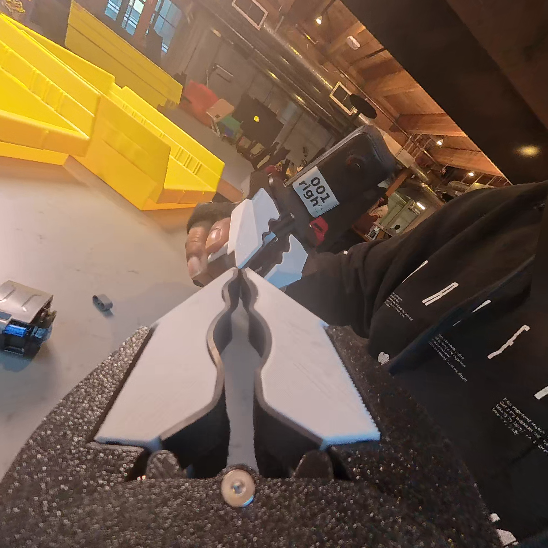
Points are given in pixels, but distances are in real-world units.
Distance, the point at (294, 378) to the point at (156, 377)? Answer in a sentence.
The distance is about 3.7 cm.

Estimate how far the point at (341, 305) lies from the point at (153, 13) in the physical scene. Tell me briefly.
Around 594.7 cm, point to point.

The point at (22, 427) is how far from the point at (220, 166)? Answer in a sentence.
I get 53.6 cm.

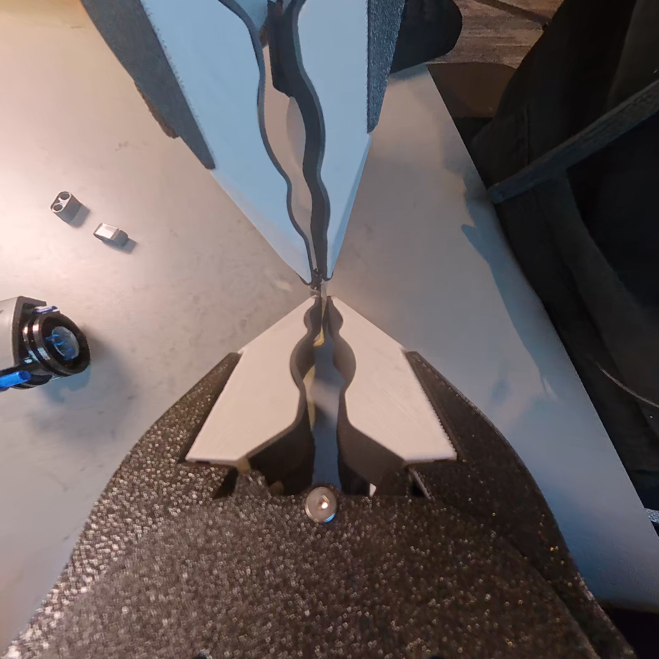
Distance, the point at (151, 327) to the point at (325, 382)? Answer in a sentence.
The distance is about 9.9 cm.

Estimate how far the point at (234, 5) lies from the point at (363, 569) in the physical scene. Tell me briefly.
Around 13.4 cm, point to point.

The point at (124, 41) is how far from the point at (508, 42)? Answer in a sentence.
I get 231.3 cm.

